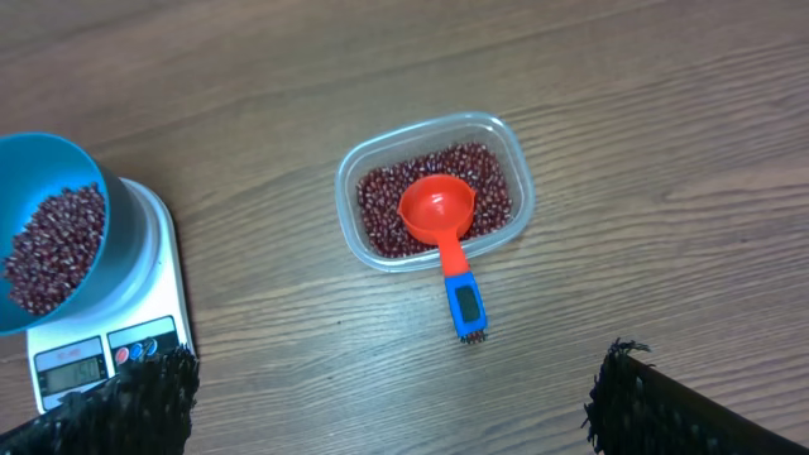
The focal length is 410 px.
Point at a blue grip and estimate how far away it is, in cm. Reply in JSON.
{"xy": [468, 310], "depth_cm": 28.8}
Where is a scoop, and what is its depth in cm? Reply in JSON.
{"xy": [436, 202], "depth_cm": 37.3}
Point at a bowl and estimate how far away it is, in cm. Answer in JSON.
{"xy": [417, 139], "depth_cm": 35.9}
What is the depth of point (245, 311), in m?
0.404
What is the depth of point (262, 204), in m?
0.428
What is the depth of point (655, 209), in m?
0.390
